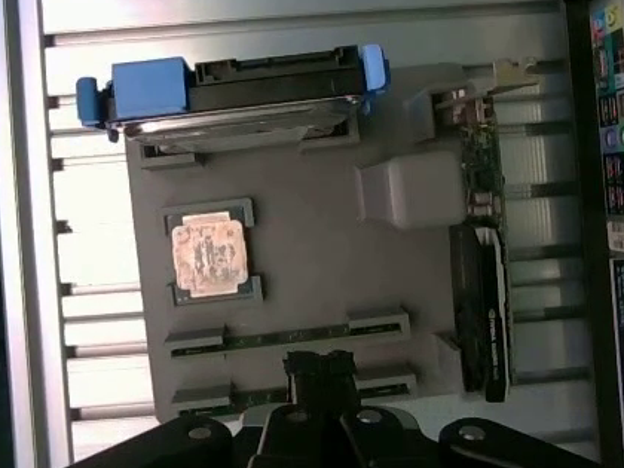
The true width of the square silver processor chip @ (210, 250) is 0.043 m.
